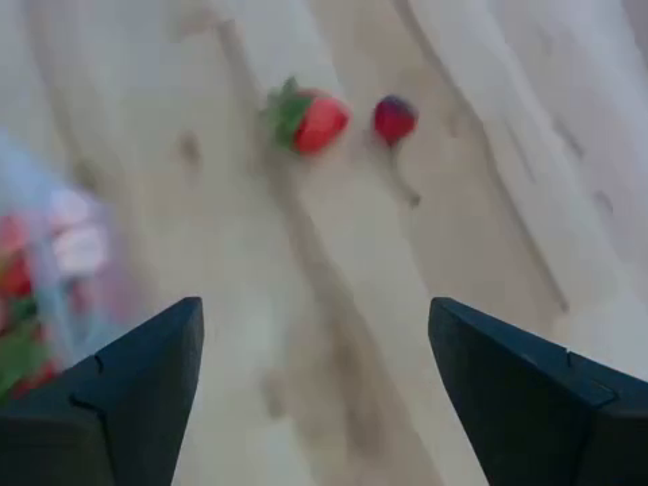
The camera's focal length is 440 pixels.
In the camera's view, which way, left or right, should the fruit seen at <394, 116> be pushed to move it away from the gripper?
Answer:
right
To extend this photo's scene beyond the gripper, continuing away from the fruit seen at <394, 116>, should I add canvas on the right or left edge?
Answer:
left
